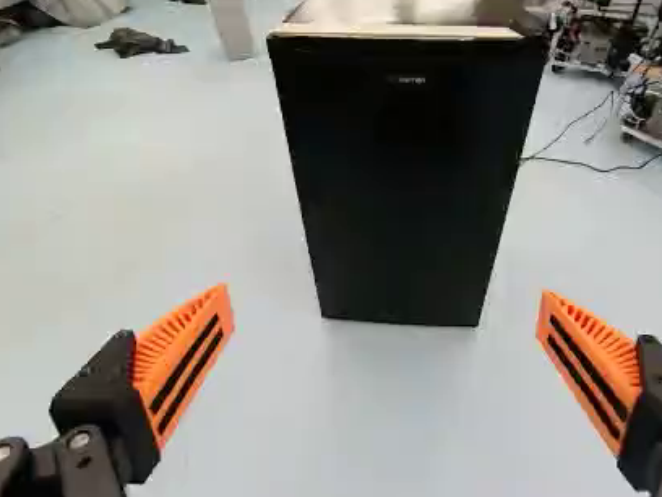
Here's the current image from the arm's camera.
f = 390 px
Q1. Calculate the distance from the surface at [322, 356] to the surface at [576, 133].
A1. Around 1.66 m.

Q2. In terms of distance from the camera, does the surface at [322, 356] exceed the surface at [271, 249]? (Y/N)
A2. N.

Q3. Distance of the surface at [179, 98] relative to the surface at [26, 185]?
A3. Around 0.93 m.

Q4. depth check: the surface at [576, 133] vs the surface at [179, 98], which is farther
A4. The surface at [179, 98].

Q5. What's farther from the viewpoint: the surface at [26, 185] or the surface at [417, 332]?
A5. The surface at [26, 185].

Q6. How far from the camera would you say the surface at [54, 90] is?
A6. Around 2.64 m.

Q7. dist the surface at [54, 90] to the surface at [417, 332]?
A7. Around 2.81 m.

